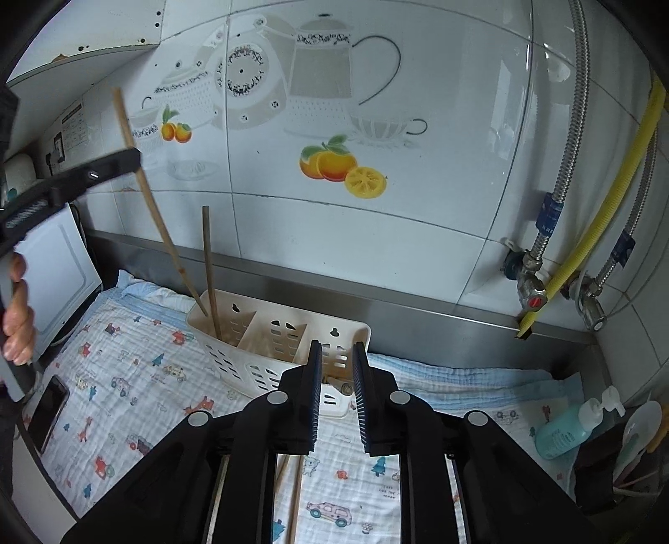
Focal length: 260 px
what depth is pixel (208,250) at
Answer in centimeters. around 25.9 centimeters
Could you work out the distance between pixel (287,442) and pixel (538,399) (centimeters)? around 48.3 centimeters
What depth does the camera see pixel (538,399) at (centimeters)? around 31.7 centimeters
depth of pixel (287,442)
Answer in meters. around 0.066 meters
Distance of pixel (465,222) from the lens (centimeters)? around 26.4 centimeters
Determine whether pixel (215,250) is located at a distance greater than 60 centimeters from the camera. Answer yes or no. no
